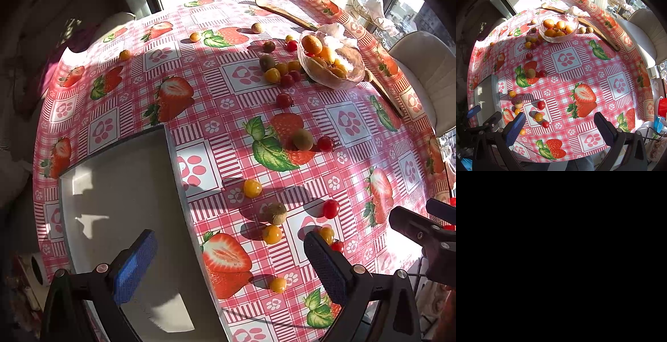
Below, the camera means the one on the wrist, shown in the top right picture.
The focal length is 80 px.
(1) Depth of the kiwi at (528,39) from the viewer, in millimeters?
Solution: The camera is 232 mm from the kiwi at (528,39).
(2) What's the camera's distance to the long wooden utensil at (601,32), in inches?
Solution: 8.2 in.
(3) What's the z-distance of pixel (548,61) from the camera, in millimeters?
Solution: Close to 230 mm.
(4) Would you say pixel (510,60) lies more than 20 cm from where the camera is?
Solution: Yes.
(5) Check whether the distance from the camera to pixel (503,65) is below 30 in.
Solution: Yes.
